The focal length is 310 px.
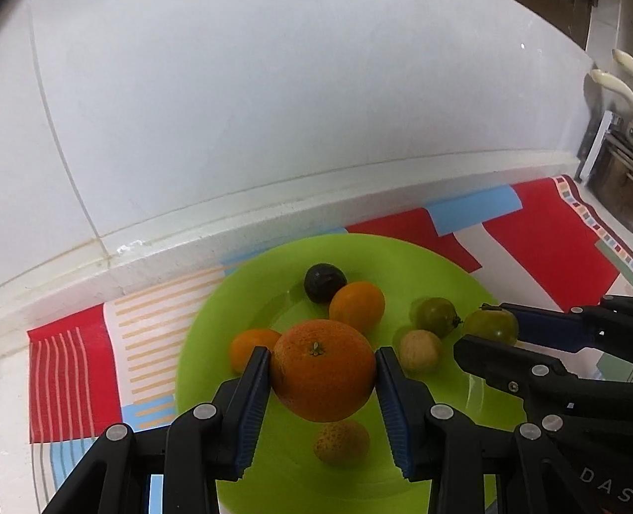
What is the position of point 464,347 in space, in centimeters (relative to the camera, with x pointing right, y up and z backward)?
(6.4, -3.9, -11.8)

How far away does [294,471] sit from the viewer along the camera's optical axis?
0.128 metres

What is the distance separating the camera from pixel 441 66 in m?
0.202

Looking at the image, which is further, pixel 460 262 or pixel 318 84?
pixel 460 262

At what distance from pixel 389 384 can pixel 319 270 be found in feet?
0.392

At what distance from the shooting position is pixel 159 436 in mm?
65

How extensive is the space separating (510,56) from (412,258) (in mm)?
240

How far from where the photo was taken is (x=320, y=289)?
19.7 centimetres

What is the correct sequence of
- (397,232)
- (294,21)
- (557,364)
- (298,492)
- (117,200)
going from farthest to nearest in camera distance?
(397,232) > (117,200) > (294,21) > (298,492) > (557,364)

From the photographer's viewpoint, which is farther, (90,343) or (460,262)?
(460,262)

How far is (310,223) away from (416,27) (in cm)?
17.9

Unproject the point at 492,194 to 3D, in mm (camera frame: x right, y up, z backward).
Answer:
(205, 77, -310)

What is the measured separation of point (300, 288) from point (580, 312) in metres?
0.173

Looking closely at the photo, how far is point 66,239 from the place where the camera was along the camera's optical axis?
0.542ft

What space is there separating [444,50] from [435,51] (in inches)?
0.45

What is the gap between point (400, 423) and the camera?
7.1 cm

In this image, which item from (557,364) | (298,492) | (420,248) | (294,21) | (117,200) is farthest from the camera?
(420,248)

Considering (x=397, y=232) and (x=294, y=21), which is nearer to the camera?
(x=294, y=21)

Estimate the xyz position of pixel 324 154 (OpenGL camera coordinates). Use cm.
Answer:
(0.6, 7.7, -22.2)

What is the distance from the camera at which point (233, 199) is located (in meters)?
0.214

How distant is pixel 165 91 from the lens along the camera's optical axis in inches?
5.61

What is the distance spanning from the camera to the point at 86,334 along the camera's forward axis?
175 mm

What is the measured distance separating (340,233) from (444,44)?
18.6 centimetres
